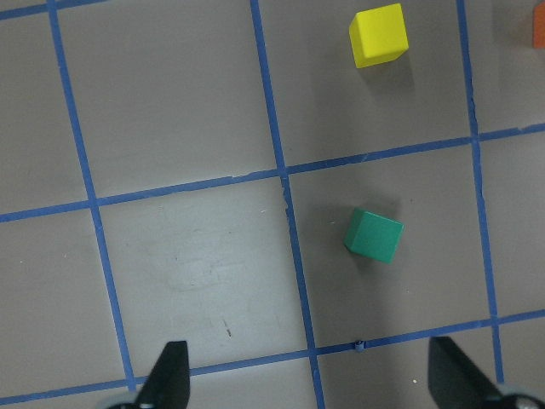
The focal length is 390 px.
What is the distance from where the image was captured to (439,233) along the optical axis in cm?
49.9

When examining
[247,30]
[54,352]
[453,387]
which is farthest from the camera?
[54,352]

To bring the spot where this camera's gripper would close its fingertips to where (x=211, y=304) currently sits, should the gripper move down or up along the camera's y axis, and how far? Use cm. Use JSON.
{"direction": "down", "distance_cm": 6.8}

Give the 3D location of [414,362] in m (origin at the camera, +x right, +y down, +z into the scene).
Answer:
(0.182, 0.205, 0.516)

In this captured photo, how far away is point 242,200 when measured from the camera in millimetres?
491

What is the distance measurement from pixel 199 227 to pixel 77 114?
0.655ft

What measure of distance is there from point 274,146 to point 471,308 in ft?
1.07

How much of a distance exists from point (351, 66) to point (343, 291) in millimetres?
280

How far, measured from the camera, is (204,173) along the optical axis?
0.49 metres

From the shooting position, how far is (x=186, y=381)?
14.3cm

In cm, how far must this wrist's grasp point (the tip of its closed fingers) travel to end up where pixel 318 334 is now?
36.9

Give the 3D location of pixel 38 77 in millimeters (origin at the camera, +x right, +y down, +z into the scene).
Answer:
(-283, -155, 473)

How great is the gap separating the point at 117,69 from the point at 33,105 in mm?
111

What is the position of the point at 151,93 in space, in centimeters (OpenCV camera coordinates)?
(-14.9, -13.6, 47.6)

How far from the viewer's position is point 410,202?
19.46 inches

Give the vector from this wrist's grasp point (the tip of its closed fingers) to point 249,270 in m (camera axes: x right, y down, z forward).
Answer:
(-0.045, 0.024, 0.340)

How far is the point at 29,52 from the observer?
1.540 feet

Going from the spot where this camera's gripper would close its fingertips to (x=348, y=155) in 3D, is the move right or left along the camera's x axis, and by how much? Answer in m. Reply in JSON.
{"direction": "right", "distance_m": 0.079}

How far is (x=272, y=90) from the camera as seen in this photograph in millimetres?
478

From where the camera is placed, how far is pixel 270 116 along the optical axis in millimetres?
481

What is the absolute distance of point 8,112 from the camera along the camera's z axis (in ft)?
1.56

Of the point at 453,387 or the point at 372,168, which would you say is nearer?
the point at 453,387

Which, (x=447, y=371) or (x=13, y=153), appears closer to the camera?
(x=447, y=371)

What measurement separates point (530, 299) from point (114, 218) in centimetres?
54.2

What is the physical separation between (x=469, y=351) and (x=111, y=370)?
468mm

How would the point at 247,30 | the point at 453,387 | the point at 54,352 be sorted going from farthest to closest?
the point at 54,352 > the point at 247,30 > the point at 453,387
